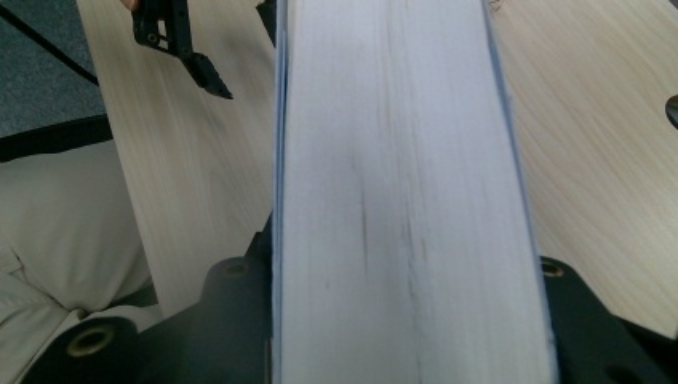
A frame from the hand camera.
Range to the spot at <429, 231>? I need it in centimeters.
6.6 centimeters

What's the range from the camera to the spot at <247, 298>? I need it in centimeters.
7.1 centimeters

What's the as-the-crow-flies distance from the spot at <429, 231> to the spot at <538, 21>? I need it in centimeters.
41.5 centimeters

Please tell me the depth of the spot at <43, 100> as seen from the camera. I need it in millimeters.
1062 millimeters

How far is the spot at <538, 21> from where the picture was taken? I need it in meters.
0.374 meters

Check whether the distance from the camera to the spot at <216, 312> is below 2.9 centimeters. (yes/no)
No

